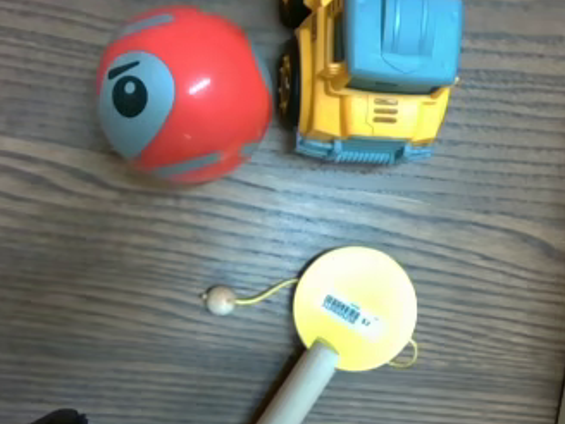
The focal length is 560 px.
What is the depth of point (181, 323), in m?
0.223
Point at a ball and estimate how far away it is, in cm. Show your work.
Location: (183, 78)
Edge pixels: (184, 7), (184, 183)
Size in the image = 183 - 7 = 176 px
True size ≈ 5.6 cm
Distance = focal length × true size / size in the image = 560 × 5.6 / 176 = 17.8 cm
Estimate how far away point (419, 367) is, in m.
0.252
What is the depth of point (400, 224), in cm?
24.8
